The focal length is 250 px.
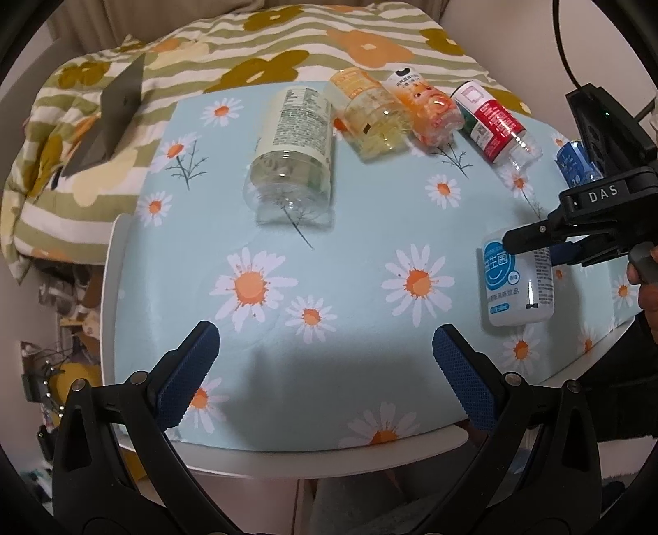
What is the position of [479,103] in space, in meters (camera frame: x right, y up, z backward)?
(0.173, 0.169, -0.212)

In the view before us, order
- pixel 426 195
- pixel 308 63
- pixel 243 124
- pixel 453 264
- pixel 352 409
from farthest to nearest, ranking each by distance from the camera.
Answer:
pixel 308 63
pixel 243 124
pixel 426 195
pixel 453 264
pixel 352 409

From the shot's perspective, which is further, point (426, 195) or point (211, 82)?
point (211, 82)

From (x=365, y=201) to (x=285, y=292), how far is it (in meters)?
0.103

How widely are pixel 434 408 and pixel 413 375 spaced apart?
3.5 centimetres

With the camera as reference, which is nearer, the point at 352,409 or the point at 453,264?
the point at 352,409

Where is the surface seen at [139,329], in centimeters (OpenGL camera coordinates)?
(-15.1, -6.2, -15.7)

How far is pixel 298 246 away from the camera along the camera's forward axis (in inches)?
7.87

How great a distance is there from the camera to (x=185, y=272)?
18.6 centimetres

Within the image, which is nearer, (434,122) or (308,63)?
(434,122)

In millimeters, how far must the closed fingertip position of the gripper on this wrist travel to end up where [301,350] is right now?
58

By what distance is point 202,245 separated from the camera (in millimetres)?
195

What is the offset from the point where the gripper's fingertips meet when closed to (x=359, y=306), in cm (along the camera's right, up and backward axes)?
(2.5, -0.5, -5.6)

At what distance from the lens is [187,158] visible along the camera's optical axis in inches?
8.90

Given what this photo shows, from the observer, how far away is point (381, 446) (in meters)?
0.143

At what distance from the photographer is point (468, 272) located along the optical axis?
0.199 metres

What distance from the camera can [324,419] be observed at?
0.505 ft

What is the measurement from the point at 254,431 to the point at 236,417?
0.017 metres

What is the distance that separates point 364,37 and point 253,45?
386 millimetres

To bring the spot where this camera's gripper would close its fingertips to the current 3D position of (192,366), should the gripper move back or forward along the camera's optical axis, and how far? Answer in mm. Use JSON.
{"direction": "back", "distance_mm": 50}

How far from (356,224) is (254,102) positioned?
198 mm

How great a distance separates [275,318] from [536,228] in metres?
0.200

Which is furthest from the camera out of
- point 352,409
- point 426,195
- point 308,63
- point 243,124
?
point 308,63

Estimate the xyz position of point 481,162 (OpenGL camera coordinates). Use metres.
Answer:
(0.183, 0.106, -0.245)

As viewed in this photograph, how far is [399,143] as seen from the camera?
24.4 centimetres

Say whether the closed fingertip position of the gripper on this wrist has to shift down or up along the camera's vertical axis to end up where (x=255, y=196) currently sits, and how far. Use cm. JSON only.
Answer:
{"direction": "up", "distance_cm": 7.9}

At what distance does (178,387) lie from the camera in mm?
69
